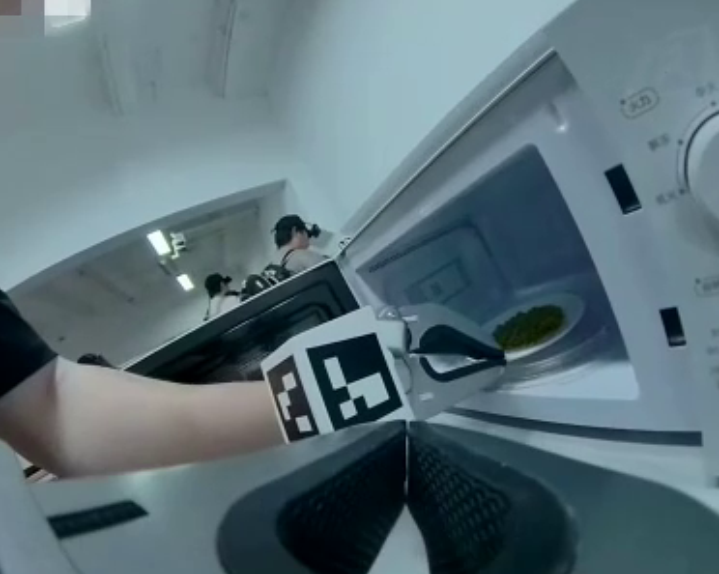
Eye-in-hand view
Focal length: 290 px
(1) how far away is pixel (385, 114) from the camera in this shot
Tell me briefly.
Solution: Close to 154.0 cm.
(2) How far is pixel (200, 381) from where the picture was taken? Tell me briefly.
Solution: Maybe 34.5 cm.
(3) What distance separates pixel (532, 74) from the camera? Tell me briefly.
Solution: Roughly 11.0 cm.
